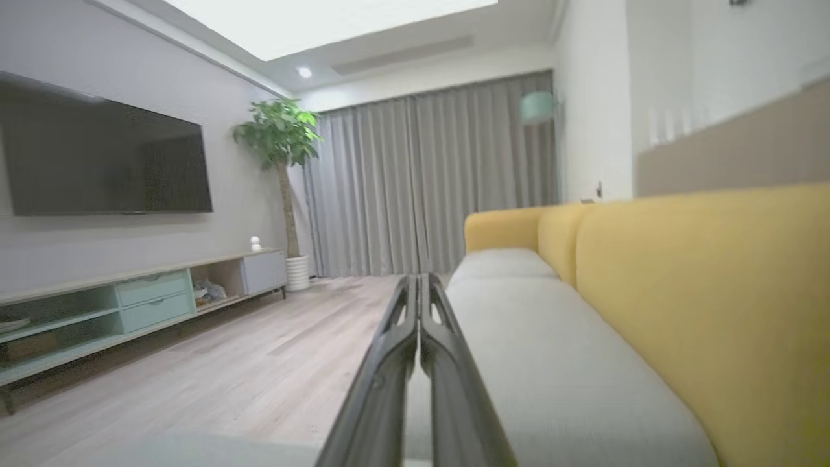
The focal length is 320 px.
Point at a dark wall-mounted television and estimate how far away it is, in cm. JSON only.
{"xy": [102, 157], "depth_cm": 185.0}
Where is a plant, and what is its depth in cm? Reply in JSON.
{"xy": [277, 135], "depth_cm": 304.2}
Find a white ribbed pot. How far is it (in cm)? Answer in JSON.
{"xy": [298, 263], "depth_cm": 327.4}
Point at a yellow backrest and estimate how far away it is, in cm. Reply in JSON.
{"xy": [704, 264], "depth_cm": 52.5}
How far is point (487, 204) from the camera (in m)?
3.520
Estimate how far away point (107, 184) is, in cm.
188.0
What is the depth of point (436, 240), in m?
3.707
